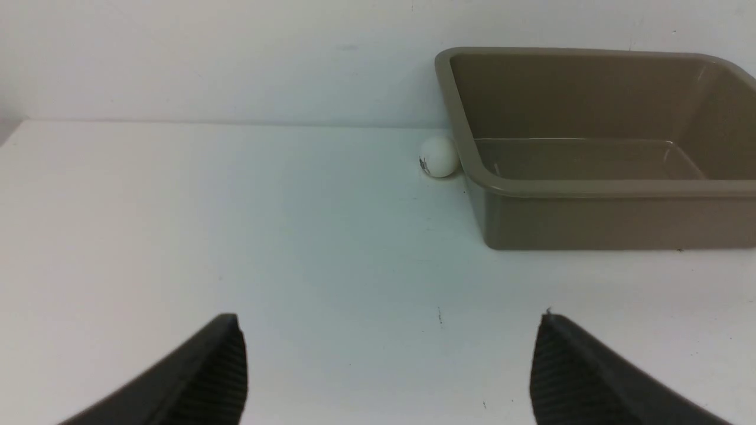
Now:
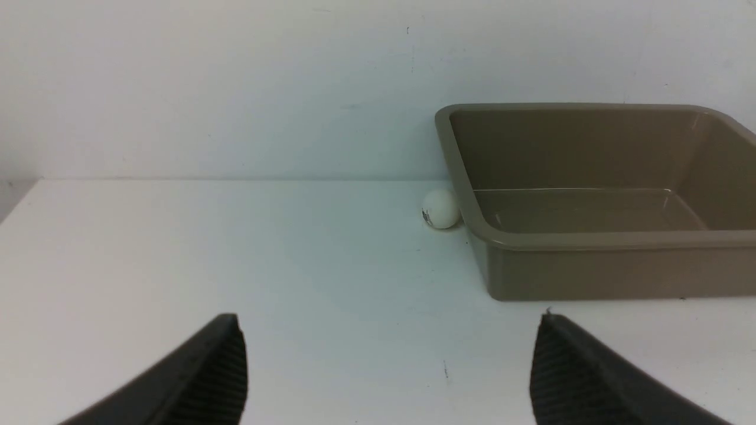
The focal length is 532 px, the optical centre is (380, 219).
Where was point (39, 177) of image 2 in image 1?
[24, 117]
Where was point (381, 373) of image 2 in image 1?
[376, 319]
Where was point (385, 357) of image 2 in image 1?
[381, 303]
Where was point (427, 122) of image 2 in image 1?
[425, 66]
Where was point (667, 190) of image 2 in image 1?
[669, 142]
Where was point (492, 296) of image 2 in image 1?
[489, 245]
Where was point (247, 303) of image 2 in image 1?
[241, 249]
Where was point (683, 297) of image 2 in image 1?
[680, 249]
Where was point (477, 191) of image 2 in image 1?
[476, 140]
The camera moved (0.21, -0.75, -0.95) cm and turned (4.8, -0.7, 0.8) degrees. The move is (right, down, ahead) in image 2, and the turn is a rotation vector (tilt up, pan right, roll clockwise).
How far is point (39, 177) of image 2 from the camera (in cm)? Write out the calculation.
Match in image 1: (24, 117)
Lens distortion: small
With the camera's turn undone = (24, 117) rotated by (-4.8, 0.7, -0.8) degrees = (36, 168)
Shift in y = 168 - 177 = -9 px, too small to triangulate
Depth: about 58.0 cm
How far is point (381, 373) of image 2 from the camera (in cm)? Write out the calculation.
Match in image 1: (376, 319)
Lens distortion: small
With the camera's turn undone = (376, 319) rotated by (-4.8, 0.7, -0.8) degrees = (384, 366)
Shift in y = 366 - 373 = -7 px, too small to triangulate
Depth: about 39.5 cm
